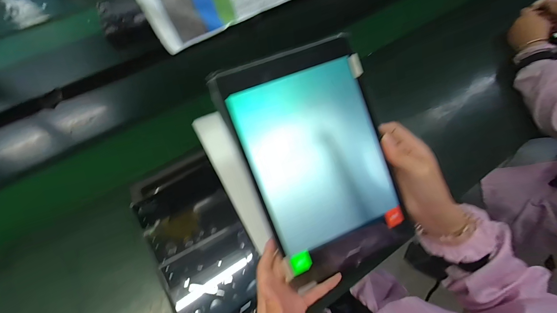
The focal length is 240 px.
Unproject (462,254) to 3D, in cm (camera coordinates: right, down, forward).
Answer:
(22.3, 11.9, 28.6)

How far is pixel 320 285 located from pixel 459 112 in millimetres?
719

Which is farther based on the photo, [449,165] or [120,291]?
[449,165]

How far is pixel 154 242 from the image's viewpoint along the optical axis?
393 mm

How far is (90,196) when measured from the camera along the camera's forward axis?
0.514 metres

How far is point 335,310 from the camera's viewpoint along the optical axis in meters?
0.469

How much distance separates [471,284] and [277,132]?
1.016 ft

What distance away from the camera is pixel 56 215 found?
0.473 m

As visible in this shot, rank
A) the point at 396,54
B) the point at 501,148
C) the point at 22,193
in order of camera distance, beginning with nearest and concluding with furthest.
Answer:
the point at 22,193, the point at 501,148, the point at 396,54

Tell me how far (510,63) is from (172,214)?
1.028 m

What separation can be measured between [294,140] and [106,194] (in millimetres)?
485

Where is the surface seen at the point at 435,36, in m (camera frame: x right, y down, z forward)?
(0.452, -0.346, 0.683)

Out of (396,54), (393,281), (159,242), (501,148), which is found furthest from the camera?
(396,54)

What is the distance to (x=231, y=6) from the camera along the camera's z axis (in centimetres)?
28.0

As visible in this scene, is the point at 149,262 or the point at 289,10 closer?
the point at 149,262

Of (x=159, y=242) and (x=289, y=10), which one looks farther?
(x=289, y=10)

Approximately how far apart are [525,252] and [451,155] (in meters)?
0.401

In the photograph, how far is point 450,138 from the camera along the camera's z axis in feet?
2.832

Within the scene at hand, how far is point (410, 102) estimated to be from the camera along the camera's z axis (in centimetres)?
89.0

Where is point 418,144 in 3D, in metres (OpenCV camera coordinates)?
(0.165, -0.014, 0.280)

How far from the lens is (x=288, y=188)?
276mm

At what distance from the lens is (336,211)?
279 mm

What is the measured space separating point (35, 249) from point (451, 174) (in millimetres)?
1302
